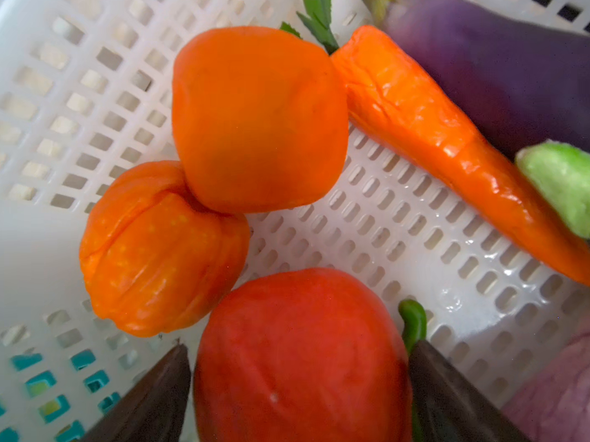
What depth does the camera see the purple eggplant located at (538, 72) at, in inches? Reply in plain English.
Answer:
Along the camera's viewing axis, the purple eggplant located at (538, 72) is 3.5 inches out.
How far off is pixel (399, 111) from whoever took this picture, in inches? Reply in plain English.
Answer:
Pixel (399, 111) has a depth from the camera of 4.4 inches.
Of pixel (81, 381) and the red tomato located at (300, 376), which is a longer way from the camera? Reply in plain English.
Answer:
Of pixel (81, 381) and the red tomato located at (300, 376), the one with the larger depth is pixel (81, 381).
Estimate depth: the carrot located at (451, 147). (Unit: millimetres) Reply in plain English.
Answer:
The carrot located at (451, 147) has a depth from the camera of 111 millimetres.
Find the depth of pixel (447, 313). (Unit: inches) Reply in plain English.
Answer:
The distance between the lens and pixel (447, 313) is 5.3 inches.
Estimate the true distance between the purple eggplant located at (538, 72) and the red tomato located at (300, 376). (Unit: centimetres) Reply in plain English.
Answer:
The estimated distance from the red tomato located at (300, 376) to the purple eggplant located at (538, 72) is 11.9 centimetres.
